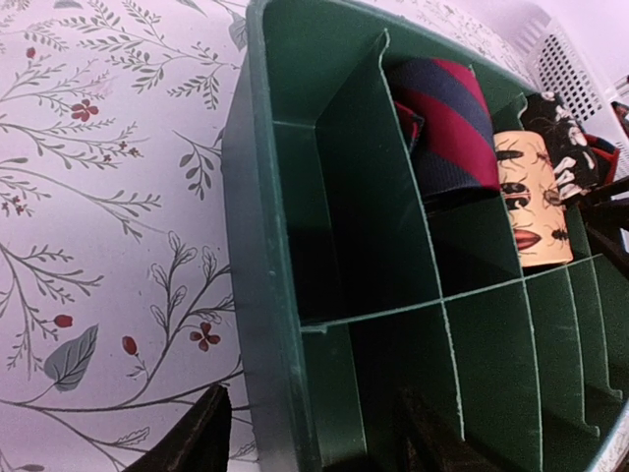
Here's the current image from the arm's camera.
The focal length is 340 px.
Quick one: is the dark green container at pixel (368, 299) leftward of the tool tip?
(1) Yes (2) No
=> 2
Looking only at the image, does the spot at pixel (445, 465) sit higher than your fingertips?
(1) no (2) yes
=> 1
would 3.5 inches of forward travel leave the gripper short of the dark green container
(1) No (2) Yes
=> 1
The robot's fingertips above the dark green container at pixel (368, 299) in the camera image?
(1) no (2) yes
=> 1
